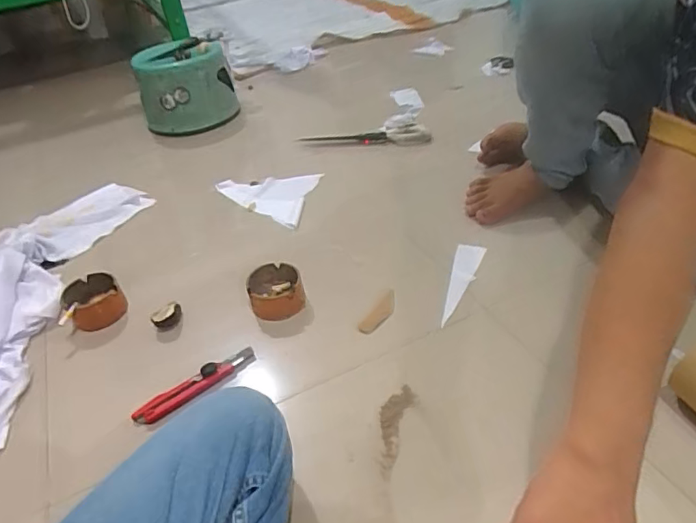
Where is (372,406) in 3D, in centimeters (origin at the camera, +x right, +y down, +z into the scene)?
(3.1, 18.0, 63.9)

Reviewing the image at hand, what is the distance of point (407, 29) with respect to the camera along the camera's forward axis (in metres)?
2.09

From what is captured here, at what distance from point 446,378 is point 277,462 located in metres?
0.27

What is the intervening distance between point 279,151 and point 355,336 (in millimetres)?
768

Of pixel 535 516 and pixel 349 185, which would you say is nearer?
pixel 535 516

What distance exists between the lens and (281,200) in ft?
3.54

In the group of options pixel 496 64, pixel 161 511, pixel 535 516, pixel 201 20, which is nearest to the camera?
pixel 535 516

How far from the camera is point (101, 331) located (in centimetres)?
81.5

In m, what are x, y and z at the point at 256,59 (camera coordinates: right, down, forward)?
(-0.340, -0.752, 1.916)

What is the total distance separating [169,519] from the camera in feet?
1.39

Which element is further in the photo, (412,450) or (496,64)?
(496,64)

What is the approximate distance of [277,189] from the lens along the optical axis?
43.51 inches

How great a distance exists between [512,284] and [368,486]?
15.84 inches

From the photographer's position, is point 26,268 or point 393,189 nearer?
point 26,268

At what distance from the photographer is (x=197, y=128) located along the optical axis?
4.585 feet

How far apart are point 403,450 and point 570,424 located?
24.3cm

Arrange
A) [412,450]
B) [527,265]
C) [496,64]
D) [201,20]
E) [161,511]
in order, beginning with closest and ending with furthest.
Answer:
[161,511] → [412,450] → [527,265] → [496,64] → [201,20]

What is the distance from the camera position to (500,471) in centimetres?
56.6

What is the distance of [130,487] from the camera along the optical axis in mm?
441

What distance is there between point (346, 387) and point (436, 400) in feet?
0.38

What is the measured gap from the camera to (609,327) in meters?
0.41

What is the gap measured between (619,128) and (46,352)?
1.03 m

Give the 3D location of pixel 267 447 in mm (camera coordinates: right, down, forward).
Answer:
(-76, 175, 485)
